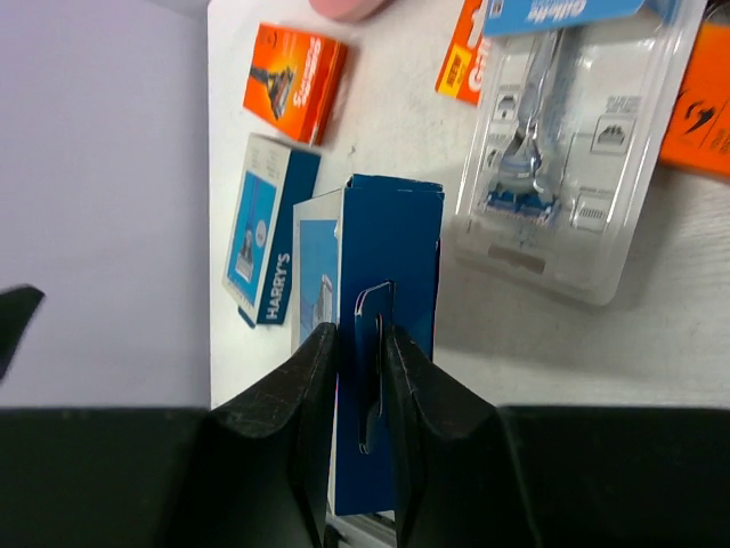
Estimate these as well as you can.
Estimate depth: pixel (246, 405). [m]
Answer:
Along the camera's viewing axis, pixel (246, 405) is 0.080 metres out.
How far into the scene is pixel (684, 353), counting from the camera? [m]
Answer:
The distance from the camera to pixel (684, 353) is 0.192 metres.
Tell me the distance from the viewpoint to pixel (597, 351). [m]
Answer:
Pixel (597, 351) lies at roughly 0.222 metres from the camera.
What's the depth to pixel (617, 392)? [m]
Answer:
Pixel (617, 392) appears at a camera distance of 0.213 metres.
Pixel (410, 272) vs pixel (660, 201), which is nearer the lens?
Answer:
Of pixel (410, 272) and pixel (660, 201), nearest the camera position is pixel (410, 272).
